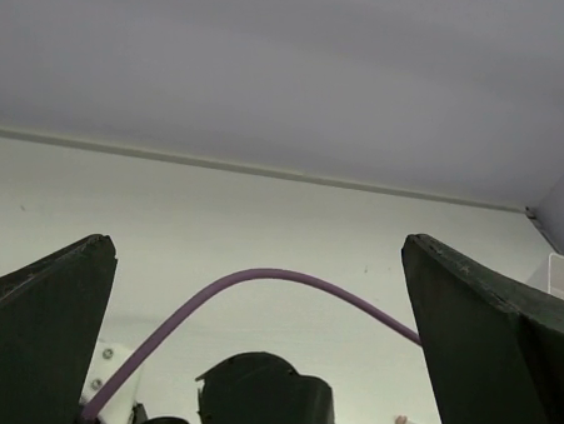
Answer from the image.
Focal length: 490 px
the spot at (159, 105) range from camera: 75 cm.
nearest pick (the spot at (178, 340), the spot at (250, 89)): The spot at (178, 340).
range to the spot at (276, 68): 74 cm.
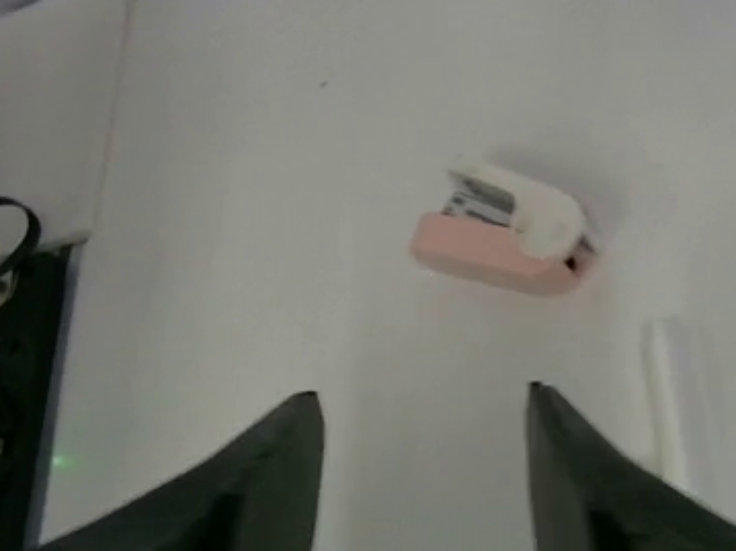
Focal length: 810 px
the spot at (25, 255) range from camera: 42 cm.
nearest pick (the spot at (675, 255), the spot at (193, 189)): The spot at (675, 255).
range to the spot at (136, 183): 42 cm.
